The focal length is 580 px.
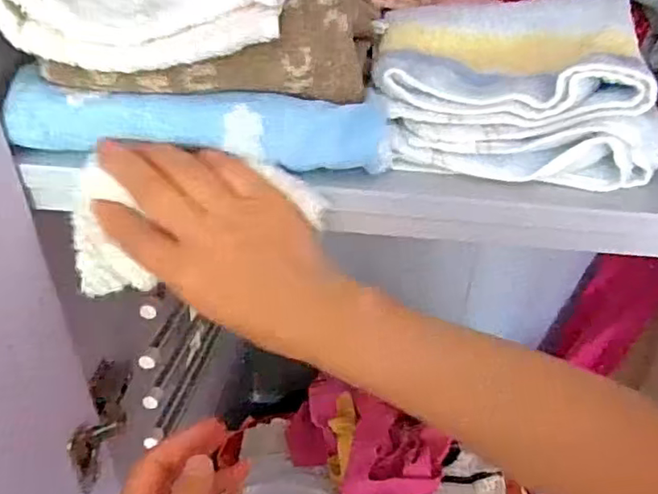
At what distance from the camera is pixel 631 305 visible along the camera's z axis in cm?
73.9

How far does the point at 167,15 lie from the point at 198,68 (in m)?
0.029

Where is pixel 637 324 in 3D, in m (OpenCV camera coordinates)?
(0.404, 0.100, 0.728)

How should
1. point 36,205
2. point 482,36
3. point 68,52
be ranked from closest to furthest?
point 68,52 → point 36,205 → point 482,36

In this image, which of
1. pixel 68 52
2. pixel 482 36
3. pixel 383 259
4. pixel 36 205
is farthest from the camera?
pixel 383 259

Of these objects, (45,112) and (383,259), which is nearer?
(45,112)

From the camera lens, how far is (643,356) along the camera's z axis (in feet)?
2.359

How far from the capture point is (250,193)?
0.308 m

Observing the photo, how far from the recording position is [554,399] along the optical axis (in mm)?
288

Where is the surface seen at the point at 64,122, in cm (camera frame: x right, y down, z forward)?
(-13.9, -6.6, 32.0)

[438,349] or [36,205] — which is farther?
[36,205]

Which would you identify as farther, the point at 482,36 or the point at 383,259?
the point at 383,259

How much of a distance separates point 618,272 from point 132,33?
0.695 meters

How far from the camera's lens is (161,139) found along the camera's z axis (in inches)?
12.61

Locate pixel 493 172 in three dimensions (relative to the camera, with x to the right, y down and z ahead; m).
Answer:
(0.093, -0.042, 0.316)

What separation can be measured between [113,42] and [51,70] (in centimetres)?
4.3

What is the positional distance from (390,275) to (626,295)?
0.350 m

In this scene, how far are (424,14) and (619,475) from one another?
0.311 m

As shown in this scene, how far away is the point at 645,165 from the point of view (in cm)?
31.8

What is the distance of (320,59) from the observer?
30.9 cm

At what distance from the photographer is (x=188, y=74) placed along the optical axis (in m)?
0.303

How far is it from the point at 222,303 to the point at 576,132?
0.211 metres

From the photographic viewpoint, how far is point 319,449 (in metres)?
0.773
